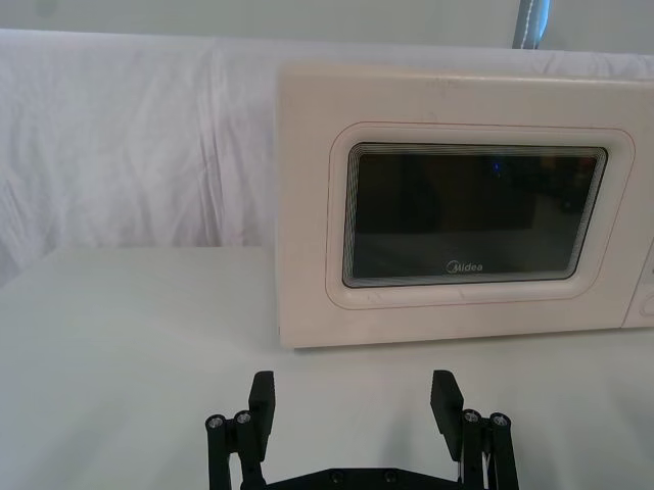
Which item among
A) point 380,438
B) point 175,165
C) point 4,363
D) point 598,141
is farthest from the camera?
point 175,165

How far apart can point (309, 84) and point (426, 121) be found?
92 millimetres

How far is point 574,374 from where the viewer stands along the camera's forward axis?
0.367m

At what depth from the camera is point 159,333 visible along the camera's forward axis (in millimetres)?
419

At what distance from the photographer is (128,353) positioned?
0.389m

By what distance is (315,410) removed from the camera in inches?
12.79

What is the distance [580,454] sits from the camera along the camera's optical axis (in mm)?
290

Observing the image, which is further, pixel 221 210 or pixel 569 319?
pixel 221 210

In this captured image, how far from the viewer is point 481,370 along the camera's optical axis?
37.0cm

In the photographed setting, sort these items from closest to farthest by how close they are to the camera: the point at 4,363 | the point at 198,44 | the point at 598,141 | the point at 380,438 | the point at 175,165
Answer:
the point at 380,438
the point at 598,141
the point at 4,363
the point at 198,44
the point at 175,165

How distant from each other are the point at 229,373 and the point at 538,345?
11.93 inches

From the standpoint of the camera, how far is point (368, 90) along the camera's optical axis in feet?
0.942

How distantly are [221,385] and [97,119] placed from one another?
48.8 centimetres

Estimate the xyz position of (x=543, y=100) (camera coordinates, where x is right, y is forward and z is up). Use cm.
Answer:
(16.5, 31.0, 11.3)

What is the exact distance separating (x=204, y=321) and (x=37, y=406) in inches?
6.39

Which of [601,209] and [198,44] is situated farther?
[198,44]

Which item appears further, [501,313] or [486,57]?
[486,57]

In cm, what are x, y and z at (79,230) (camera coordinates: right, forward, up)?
(-41.9, 67.2, 2.6)

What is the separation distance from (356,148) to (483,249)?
6.10 inches

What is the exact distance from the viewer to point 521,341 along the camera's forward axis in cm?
40.9

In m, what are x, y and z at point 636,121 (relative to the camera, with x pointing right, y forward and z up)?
(0.251, 0.329, 0.102)

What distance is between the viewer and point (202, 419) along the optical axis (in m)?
0.316

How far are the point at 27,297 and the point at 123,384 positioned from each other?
225 millimetres
